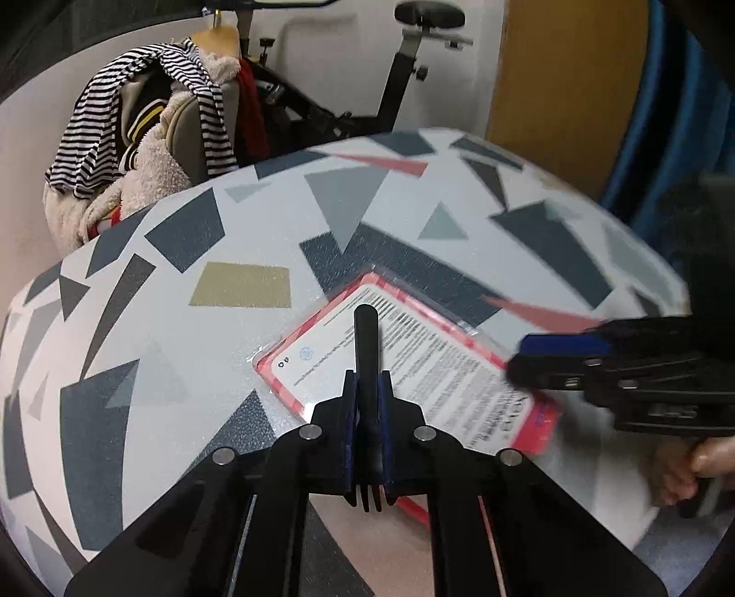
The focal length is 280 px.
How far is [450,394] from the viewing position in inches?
5.39

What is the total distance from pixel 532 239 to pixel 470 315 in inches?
5.10

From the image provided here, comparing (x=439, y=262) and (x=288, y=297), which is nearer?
(x=288, y=297)

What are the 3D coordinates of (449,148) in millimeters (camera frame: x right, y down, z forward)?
(131, -245, 379)

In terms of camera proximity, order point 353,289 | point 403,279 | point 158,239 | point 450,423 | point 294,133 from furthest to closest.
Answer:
point 294,133, point 158,239, point 403,279, point 353,289, point 450,423

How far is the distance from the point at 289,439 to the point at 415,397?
0.077 meters

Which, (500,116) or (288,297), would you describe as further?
(500,116)

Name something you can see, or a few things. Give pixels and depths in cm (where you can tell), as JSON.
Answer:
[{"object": "black plastic fork", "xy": [366, 340], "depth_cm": 15.4}, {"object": "wooden door", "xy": [564, 92]}, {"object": "patterned table", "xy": [184, 321], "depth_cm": 18.2}, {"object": "flat pink-rimmed package", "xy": [320, 358], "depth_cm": 15.1}, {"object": "exercise bike", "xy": [403, 69], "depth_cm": 60.2}]

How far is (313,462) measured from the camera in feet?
0.233

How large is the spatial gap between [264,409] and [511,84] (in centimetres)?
61.2

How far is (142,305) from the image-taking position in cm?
19.1

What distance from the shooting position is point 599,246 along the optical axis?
0.239m

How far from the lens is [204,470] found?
0.058 m

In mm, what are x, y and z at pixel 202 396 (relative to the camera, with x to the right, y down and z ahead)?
(-101, 56, 147)

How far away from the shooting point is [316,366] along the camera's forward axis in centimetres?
14.8

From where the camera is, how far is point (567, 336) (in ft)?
0.449

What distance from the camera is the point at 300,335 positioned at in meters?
0.161

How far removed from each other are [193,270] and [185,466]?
165 mm
